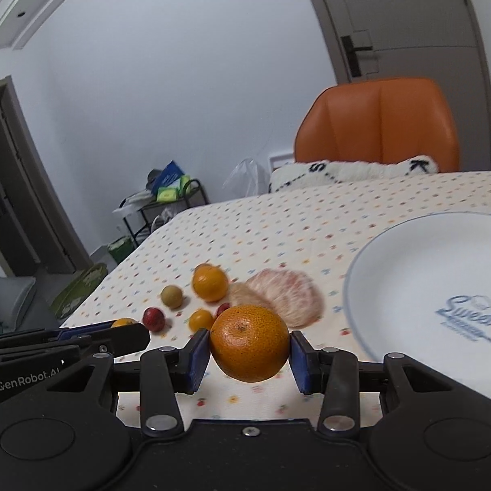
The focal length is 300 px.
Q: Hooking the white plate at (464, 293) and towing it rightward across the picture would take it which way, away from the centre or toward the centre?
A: away from the centre
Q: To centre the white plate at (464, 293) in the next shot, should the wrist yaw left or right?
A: right
